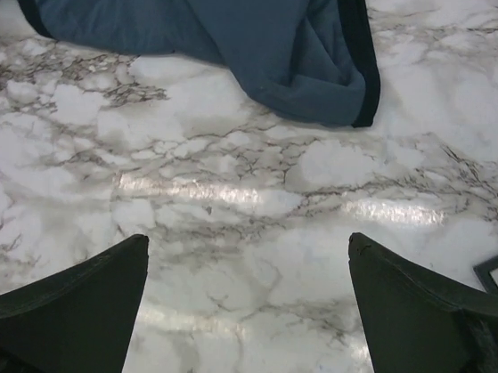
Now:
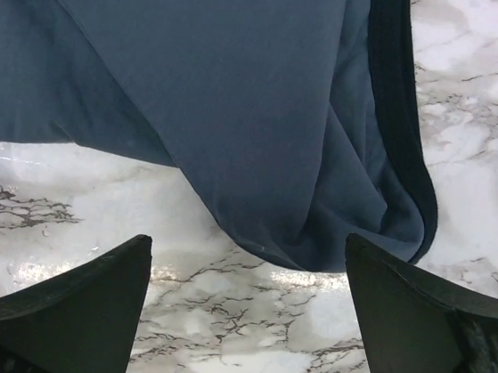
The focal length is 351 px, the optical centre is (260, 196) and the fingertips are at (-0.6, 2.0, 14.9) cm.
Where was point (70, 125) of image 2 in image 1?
[173, 39]
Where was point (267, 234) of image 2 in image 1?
[265, 76]
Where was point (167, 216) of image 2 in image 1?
[217, 96]
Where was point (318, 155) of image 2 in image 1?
[293, 35]
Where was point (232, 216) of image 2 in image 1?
[247, 77]
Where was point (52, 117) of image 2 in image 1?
[165, 36]
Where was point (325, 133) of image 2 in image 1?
[299, 26]
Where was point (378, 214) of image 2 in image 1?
[333, 76]
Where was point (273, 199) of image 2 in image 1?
[268, 62]
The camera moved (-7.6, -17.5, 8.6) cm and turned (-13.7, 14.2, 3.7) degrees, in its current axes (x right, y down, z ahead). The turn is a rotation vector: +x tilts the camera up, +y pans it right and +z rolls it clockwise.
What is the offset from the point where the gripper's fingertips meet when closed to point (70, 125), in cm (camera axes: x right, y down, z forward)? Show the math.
In image 1: (173, 39)
Lens distortion: small
Without the rotation = (173, 39) rotated by (13.7, -14.2, -3.7) degrees = (31, -93)
Disparity in y = -93 - 125 = -218 px
Pixels from centre = -93 - 196 = -289 px
Depth = (focal length × move down - pixels from centre × move ahead) / disparity = (351 × (-17.5) - (-289) × 8.6) / (-218) = (-6142.5 - (-2485.4)) / (-218) = -3657.1 / (-218) = 16.8 cm
Right of the camera = (x - centre x) × depth / focal length = (70 - 260) × 16.8 / 351 = -9.1 cm
Down from the camera = (y - centre y) × depth / focal length = (125 - 196) × 16.8 / 351 = -3.4 cm
From the fingertips = (right, down, depth) - fingertips = (-9.1, -3.4, 16.8) - (-0.6, 2.0, 14.9) = (-8.5, -5.4, 1.9) cm
If I closed now, would that point be between the fingertips? no
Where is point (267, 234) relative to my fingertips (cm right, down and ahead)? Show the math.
In image 1: (265, 76)
Lens distortion: small
Without the rotation = (265, 76) rotated by (13.7, -14.2, -3.7) degrees = (159, -32)
Disparity in y = -32 - 234 = -266 px
Pixels from centre = -32 - 196 = -228 px
Depth = (focal length × move down - pixels from centre × move ahead) / disparity = (351 × (-17.5) - (-228) × 8.6) / (-266) = (-6142.5 - (-1960.8)) / (-266) = -4181.7 / (-266) = 15.7 cm
Right of the camera = (x - centre x) × depth / focal length = (267 - 260) × 15.7 / 351 = 0.3 cm
Down from the camera = (y - centre y) × depth / focal length = (234 - 196) × 15.7 / 351 = 1.7 cm
From the fingertips = (right, down, depth) - fingertips = (0.3, 1.7, 15.7) - (-0.6, 2.0, 14.9) = (0.9, -0.3, 0.8) cm
If I closed now, would that point be between the fingertips? maybe
